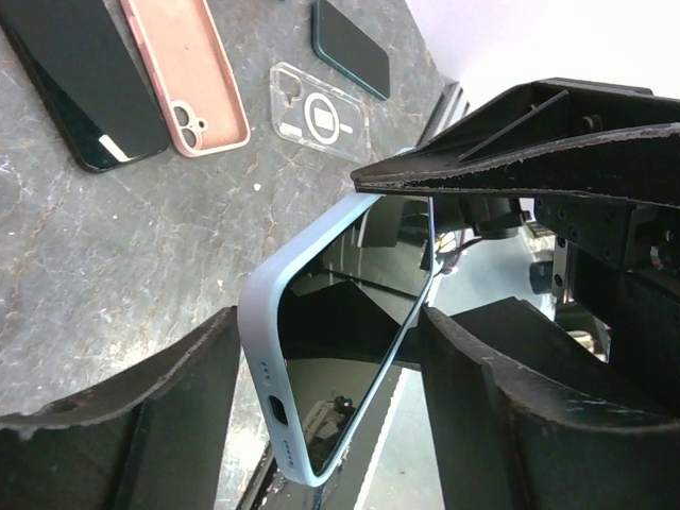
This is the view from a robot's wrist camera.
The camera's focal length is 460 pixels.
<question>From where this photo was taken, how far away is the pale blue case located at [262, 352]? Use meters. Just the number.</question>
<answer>0.115</answer>
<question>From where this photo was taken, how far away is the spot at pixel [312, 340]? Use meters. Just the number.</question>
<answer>0.130</answer>
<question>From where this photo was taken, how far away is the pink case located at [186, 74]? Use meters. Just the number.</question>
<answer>0.370</answer>
